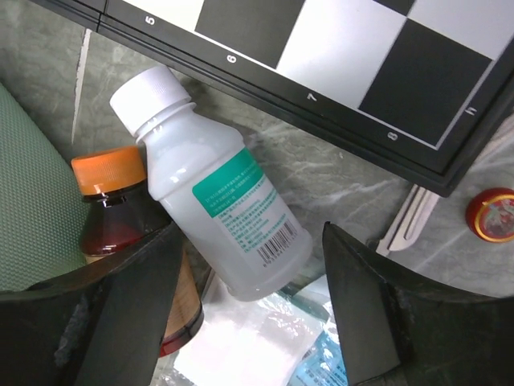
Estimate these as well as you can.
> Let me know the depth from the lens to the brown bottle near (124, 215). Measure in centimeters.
13.6 centimeters
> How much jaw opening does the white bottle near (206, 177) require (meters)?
0.041 meters
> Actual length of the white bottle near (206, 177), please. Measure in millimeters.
101 millimeters
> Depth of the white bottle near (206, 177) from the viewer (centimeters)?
12.0 centimeters
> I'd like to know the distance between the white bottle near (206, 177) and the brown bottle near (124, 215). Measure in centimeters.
4.5 centimeters
